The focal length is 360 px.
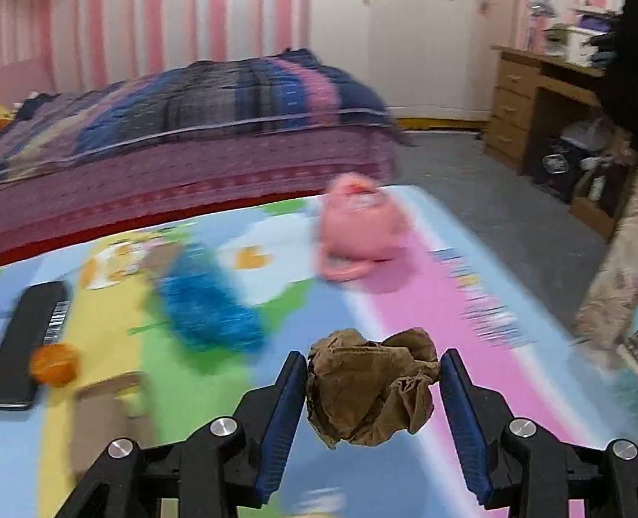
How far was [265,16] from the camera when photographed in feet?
7.66

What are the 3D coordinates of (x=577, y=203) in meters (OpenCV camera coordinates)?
(1.242, -0.287, 1.400)

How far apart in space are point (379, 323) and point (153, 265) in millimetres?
205

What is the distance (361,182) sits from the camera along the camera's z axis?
32.6cm

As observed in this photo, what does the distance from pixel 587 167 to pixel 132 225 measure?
6.406 ft

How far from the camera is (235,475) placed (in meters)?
0.06

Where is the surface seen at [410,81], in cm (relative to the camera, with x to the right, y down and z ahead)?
(60.7, -126.6, 225.7)

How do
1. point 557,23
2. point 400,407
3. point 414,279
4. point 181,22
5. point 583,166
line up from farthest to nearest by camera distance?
point 181,22 > point 557,23 > point 583,166 > point 414,279 > point 400,407

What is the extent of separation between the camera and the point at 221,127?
945 mm

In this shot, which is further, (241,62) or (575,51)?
(241,62)

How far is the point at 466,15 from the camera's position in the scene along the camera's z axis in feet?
6.54

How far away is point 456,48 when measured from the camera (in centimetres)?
214.1

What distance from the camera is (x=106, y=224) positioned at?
101.3 cm

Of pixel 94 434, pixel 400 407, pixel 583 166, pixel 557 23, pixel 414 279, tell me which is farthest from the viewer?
pixel 557 23

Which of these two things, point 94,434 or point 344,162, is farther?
point 344,162

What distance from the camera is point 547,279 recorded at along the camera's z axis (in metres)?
1.06

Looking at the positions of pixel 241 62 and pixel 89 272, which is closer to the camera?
pixel 89 272

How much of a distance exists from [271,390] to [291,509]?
13.1cm

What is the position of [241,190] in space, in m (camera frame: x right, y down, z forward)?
(-0.238, -0.205, 1.059)

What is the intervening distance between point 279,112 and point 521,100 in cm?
147.3

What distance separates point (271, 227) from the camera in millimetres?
401

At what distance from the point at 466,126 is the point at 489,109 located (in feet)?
0.84

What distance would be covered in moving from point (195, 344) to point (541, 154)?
2.00m
